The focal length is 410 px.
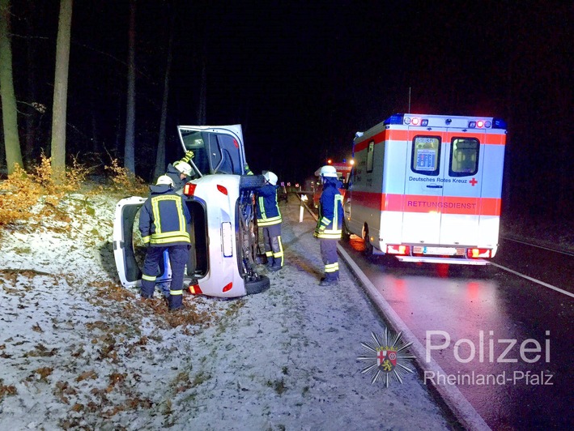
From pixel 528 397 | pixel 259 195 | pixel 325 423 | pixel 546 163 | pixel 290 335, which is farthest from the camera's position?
pixel 546 163

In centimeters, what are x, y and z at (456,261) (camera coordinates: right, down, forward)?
(364, 98, 892)

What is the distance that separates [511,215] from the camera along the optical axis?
23.3m

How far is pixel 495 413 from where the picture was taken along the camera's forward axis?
12.2ft

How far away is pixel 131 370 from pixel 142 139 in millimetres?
30574

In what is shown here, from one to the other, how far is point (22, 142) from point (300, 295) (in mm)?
23736

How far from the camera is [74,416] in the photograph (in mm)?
3209

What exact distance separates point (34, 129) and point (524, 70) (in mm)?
27715

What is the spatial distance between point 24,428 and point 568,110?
25.9 meters

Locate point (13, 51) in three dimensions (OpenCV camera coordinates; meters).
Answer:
(-13.12, -7.86, 19.85)

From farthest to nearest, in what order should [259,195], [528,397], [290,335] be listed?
[259,195], [290,335], [528,397]

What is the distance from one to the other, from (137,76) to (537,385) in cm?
2023

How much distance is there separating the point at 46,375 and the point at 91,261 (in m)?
3.62

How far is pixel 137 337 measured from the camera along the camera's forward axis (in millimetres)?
4721

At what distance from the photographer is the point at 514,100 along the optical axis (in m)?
24.9

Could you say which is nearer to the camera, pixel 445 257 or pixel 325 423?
pixel 325 423

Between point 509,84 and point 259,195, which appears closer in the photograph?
point 259,195

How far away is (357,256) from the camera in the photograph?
444 inches

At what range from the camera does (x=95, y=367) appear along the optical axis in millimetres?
3852

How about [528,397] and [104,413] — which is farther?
[528,397]

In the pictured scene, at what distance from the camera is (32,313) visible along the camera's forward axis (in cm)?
442

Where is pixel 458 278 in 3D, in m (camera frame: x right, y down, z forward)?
(3.76, 1.37, 9.08)

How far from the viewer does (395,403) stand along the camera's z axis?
12.1 ft
